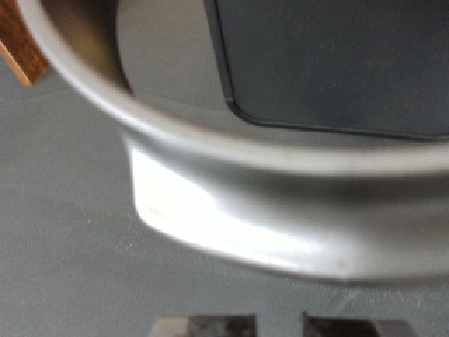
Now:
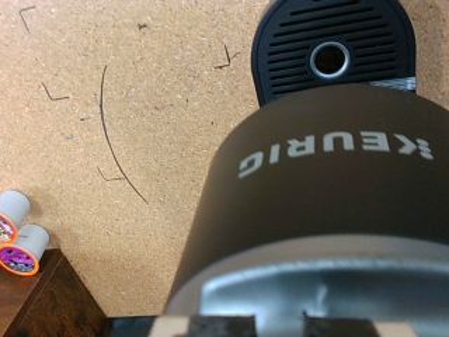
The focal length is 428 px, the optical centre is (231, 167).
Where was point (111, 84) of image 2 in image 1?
out of view
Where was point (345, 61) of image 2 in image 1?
out of view
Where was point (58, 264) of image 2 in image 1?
out of view
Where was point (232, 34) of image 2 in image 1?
out of view
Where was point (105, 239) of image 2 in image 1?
out of view
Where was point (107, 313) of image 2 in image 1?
out of view
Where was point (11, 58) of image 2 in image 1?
out of view
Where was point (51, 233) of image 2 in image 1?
out of view
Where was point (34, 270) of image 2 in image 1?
out of view
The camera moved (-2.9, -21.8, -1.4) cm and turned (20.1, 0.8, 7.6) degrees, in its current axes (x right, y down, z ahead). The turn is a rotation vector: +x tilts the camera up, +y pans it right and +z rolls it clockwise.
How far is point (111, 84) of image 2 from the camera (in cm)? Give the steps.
In image 1: out of view, so can't triangulate
Estimated depth ≈ 39.5 cm
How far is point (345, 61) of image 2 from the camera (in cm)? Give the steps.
In image 1: out of view, so can't triangulate
Estimated depth ≈ 32.0 cm
